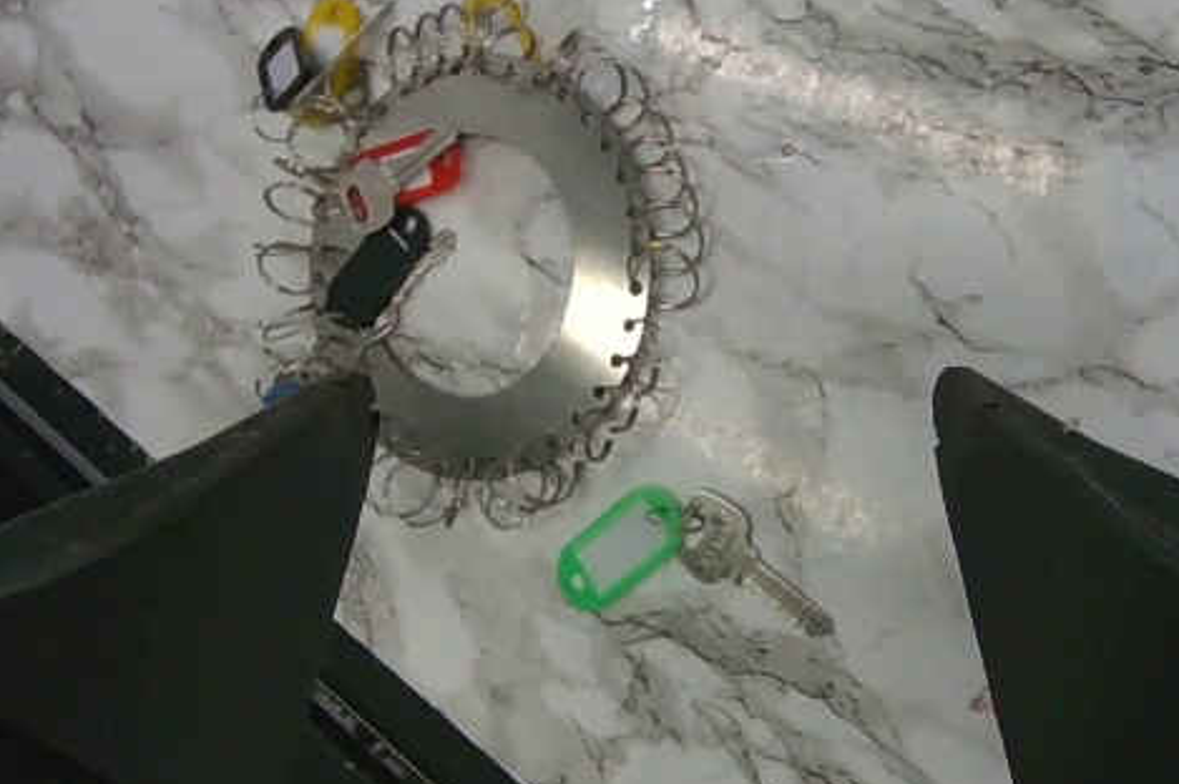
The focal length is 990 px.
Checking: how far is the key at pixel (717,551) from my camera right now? ~28.4 centimeters
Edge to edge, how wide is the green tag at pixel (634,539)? ~2.2 centimeters
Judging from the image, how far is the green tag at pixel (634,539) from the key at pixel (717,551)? ~2.7 centimeters
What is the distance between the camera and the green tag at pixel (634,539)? ~29.5 centimeters
